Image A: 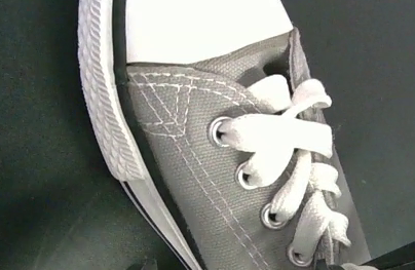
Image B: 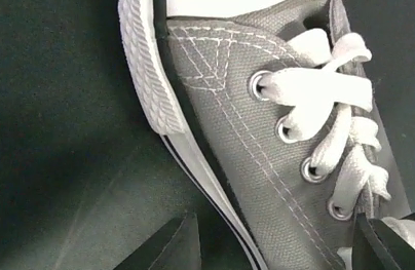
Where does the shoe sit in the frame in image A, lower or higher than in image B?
Lower.
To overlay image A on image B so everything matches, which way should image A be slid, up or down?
Up.
